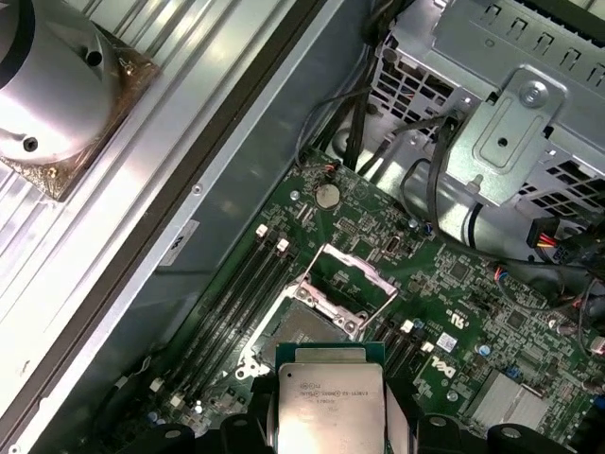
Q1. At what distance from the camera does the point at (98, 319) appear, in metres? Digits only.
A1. 0.163

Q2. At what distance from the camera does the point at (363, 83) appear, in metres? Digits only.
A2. 0.311

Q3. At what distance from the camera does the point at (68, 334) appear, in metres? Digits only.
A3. 0.163

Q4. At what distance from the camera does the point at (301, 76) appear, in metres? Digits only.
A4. 0.214

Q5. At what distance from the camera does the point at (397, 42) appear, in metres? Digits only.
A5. 0.243

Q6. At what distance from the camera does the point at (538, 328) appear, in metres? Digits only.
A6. 0.296

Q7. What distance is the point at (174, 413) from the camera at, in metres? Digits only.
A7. 0.303

